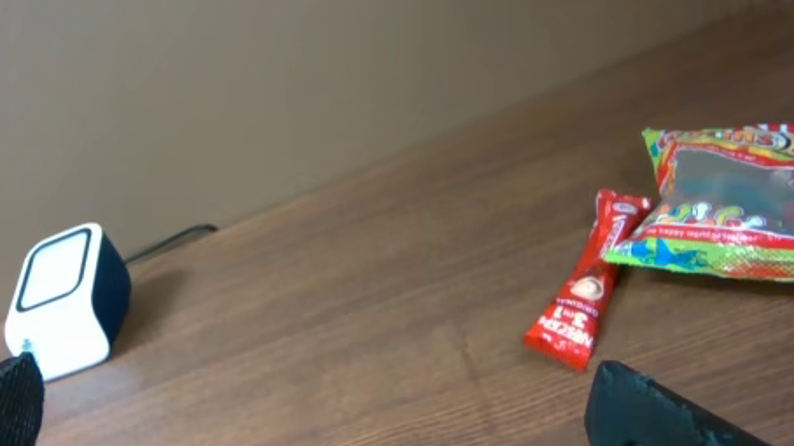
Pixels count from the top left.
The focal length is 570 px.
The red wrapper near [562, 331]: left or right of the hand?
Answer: Right!
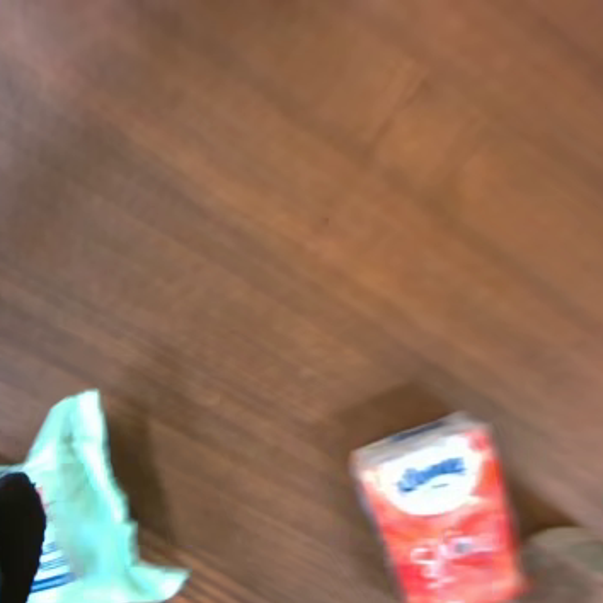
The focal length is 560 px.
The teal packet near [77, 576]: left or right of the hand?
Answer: Left!
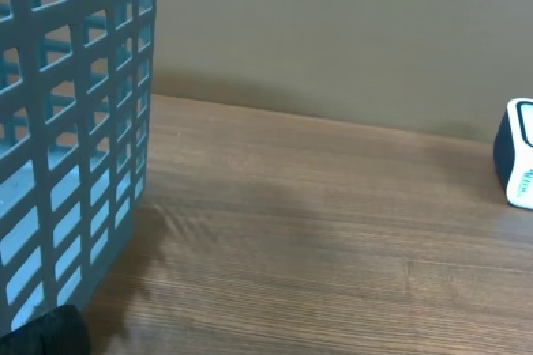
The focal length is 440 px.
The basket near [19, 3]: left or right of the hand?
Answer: Left!
